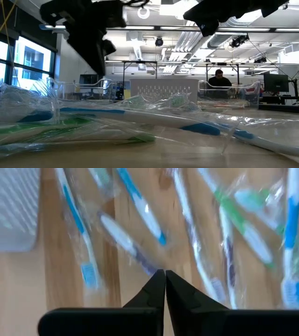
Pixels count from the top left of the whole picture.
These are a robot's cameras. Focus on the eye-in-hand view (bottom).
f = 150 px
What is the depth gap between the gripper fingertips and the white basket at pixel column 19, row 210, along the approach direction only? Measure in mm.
56
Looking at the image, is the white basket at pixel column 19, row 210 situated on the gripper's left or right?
left
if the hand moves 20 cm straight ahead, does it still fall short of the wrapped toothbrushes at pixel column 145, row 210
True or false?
false
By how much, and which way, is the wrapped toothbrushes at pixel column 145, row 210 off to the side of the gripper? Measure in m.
left: 0.016
